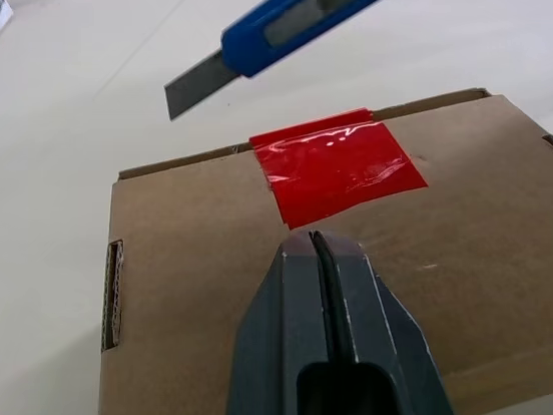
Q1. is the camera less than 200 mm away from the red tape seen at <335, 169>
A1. Yes.

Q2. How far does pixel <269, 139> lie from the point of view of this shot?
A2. 149 mm.

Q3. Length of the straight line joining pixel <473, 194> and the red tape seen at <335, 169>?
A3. 44 mm.

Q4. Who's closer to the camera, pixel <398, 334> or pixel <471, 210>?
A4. Pixel <398, 334>.

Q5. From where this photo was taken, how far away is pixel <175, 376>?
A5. 90 mm.

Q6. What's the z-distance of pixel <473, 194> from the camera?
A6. 120 mm.

